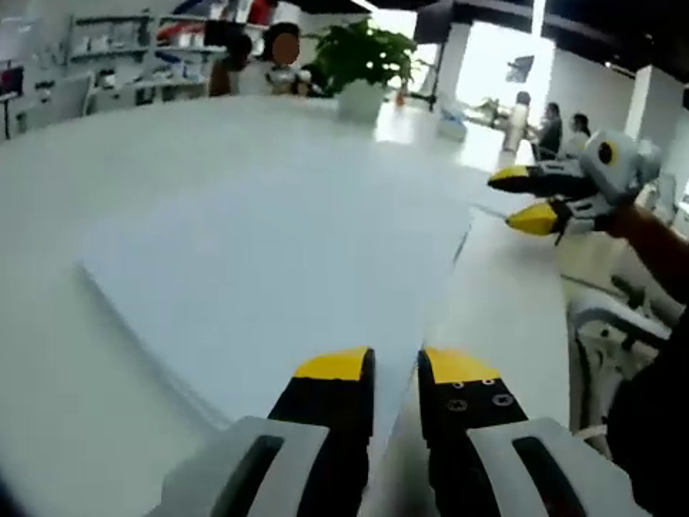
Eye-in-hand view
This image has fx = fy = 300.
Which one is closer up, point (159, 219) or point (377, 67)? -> point (159, 219)
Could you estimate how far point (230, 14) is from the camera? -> ~3786 millimetres
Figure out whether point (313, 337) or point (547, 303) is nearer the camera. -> point (313, 337)
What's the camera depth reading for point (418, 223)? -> ~261 millimetres
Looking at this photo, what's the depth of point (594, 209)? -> ~224 millimetres
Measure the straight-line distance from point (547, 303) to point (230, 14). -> ~6015 millimetres
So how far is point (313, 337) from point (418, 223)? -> ~162 millimetres
